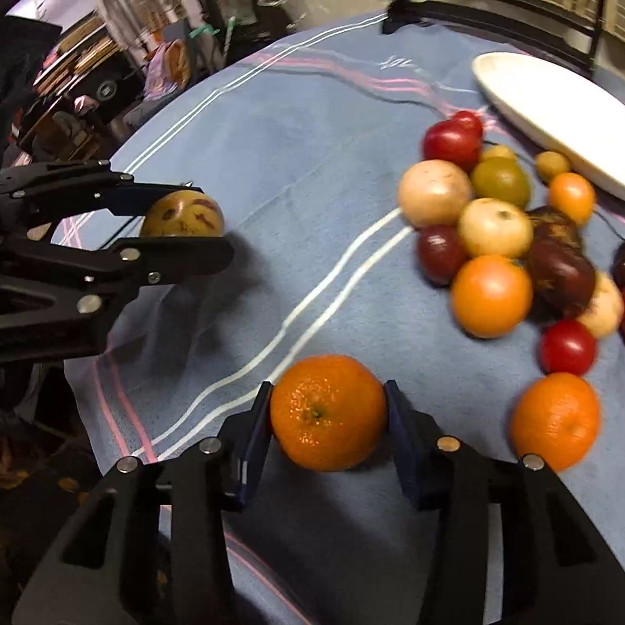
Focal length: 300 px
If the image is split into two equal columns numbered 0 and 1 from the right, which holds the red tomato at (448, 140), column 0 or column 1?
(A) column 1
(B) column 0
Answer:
(B) column 0
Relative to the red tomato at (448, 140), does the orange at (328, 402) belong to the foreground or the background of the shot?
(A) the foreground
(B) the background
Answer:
(A) the foreground
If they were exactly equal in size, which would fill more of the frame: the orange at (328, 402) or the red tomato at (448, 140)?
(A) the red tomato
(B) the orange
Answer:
(B) the orange
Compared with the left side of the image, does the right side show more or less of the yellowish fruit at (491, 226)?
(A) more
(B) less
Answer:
(A) more
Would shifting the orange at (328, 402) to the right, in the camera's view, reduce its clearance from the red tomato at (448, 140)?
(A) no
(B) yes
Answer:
(B) yes
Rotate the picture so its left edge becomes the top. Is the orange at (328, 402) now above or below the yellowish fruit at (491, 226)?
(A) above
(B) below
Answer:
(A) above
